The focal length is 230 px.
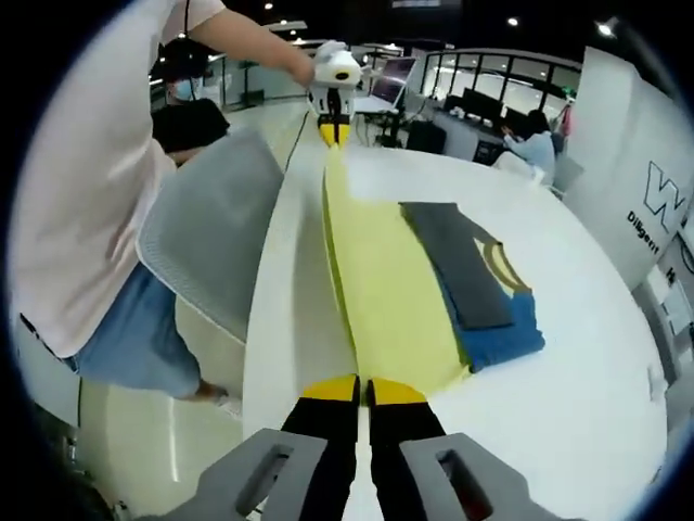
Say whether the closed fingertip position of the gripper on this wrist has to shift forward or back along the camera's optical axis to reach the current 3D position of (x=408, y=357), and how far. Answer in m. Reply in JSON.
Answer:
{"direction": "forward", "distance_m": 0.124}

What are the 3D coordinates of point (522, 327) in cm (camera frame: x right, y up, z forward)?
(25.3, -8.6, 28.3)

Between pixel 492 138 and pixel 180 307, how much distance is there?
2925mm

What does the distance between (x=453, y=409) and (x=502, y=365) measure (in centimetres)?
9.9

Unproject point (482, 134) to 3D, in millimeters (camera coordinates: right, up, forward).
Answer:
(1187, 1325, 1694)

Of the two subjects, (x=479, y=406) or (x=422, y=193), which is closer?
(x=479, y=406)

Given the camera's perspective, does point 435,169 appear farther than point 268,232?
Yes

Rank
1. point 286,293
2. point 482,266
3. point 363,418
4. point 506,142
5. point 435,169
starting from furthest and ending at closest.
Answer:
point 506,142
point 435,169
point 482,266
point 286,293
point 363,418

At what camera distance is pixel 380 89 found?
0.760 m

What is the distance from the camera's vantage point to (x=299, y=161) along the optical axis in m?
0.590

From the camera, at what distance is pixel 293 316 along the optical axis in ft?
0.900

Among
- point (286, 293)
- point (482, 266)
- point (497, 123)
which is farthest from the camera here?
point (497, 123)

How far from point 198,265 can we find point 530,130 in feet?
12.275

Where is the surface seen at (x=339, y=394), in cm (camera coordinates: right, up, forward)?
(-0.8, -5.2, 8.6)

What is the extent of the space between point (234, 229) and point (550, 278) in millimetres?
617

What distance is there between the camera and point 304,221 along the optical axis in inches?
15.74

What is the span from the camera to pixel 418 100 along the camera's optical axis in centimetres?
396.4

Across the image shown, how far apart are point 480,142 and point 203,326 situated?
2687 mm

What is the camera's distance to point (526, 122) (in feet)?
6.959

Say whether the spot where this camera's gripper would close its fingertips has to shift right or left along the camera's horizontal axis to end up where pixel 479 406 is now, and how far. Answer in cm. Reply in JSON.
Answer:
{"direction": "right", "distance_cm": 13.3}

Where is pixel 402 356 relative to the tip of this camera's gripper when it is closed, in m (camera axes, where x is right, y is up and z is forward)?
(0.040, -0.044, 0.125)

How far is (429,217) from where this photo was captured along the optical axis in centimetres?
43.9

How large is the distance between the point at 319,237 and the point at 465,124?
93.41 inches

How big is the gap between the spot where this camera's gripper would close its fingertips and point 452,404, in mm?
161

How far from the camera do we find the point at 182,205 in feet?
0.688

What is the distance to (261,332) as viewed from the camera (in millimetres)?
254

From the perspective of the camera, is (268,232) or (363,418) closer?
(363,418)
